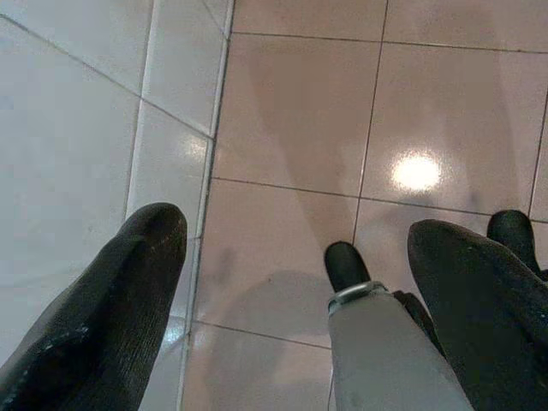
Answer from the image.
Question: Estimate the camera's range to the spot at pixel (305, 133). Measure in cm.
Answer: 67.0

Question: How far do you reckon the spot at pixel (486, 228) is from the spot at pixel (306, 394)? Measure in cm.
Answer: 46.2

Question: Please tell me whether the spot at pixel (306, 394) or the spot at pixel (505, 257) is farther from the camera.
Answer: spot at pixel (306, 394)

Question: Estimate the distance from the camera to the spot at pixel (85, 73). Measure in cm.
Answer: 33.3

